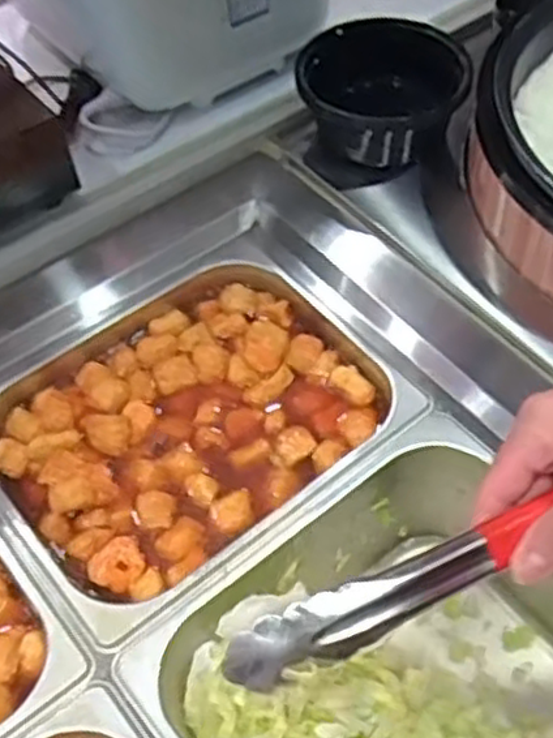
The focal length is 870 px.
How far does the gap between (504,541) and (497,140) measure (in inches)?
18.16

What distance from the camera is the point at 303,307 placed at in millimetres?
797

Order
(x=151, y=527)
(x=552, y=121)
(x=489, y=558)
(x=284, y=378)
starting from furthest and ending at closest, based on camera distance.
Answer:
(x=552, y=121) → (x=284, y=378) → (x=151, y=527) → (x=489, y=558)

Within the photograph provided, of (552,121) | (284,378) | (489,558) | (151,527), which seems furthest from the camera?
(552,121)

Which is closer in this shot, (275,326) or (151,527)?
(151,527)

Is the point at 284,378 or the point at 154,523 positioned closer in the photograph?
the point at 154,523

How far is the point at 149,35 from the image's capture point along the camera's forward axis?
82.8 cm

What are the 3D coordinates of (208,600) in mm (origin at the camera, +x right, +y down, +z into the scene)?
(-49, 166, 628)

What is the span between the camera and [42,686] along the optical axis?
0.60 m

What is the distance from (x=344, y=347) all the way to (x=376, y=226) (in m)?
0.12

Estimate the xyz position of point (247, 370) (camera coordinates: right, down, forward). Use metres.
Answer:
(-0.024, 0.002, 0.765)

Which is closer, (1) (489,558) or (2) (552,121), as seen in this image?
(1) (489,558)

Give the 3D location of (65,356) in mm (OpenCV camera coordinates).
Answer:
(-184, -10, 792)

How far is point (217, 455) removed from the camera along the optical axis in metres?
0.73

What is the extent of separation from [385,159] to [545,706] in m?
0.50

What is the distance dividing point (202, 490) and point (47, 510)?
0.12 meters

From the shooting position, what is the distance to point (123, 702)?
1.928 feet

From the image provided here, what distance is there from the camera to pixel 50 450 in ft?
2.37

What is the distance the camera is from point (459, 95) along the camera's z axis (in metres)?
0.81

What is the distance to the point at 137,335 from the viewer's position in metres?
0.80

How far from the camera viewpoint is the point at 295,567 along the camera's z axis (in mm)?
674

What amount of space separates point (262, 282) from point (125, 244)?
5.34 inches

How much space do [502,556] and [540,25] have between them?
2.174 feet
